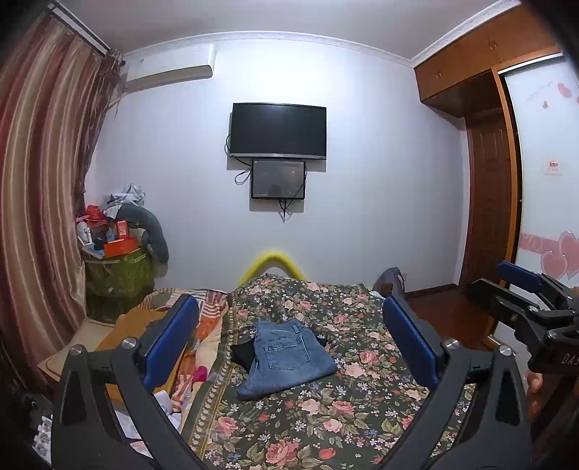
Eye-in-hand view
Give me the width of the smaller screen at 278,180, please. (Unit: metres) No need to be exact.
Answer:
0.39 m
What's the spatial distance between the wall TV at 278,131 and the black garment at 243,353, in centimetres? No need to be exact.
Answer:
147 cm
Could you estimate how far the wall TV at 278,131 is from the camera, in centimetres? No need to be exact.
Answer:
154 cm
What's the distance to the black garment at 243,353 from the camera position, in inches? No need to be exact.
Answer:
23 in
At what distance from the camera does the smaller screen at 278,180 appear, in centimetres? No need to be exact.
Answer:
159 cm
